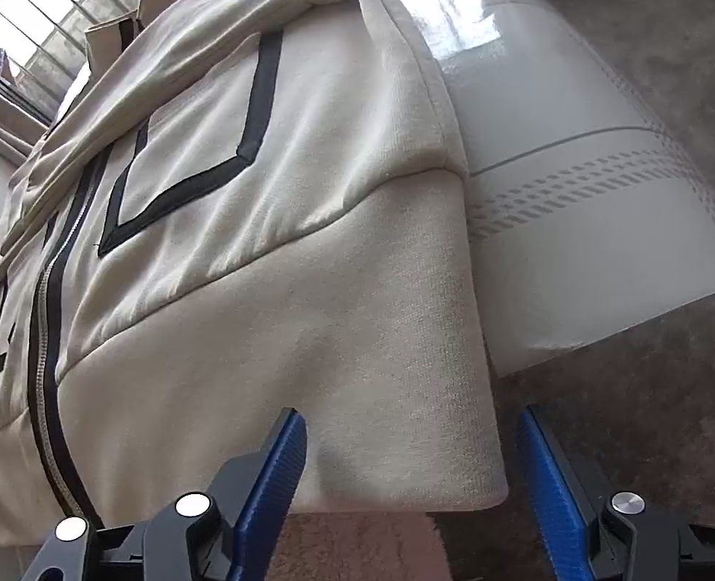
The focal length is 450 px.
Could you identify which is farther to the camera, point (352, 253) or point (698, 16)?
point (698, 16)

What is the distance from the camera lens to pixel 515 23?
0.521ft

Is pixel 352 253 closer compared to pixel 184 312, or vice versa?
pixel 352 253

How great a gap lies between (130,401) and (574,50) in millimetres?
234

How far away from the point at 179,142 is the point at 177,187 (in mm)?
46

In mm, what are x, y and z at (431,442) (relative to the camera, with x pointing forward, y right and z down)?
(102, 17, 37)

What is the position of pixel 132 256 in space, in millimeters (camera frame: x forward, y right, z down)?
(200, -111, -17)

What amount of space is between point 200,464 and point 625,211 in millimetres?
164

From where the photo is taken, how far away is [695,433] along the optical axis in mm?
413

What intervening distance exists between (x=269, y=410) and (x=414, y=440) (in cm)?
5.2

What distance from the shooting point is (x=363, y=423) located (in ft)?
0.378

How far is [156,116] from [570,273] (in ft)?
0.915

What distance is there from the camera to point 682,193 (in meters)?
0.105

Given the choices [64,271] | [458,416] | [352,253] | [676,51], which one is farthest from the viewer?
[676,51]

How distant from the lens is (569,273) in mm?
110

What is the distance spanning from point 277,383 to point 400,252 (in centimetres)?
5.6

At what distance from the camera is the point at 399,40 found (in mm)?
141

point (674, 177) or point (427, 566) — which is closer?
point (674, 177)

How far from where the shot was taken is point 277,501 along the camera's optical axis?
0.088 m

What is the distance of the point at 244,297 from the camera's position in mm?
149

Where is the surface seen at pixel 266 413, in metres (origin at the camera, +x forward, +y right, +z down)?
(0.136, -0.029, 0.038)

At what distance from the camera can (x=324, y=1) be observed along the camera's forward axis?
0.732ft

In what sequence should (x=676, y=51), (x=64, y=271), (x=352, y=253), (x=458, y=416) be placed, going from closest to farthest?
1. (x=458, y=416)
2. (x=352, y=253)
3. (x=64, y=271)
4. (x=676, y=51)
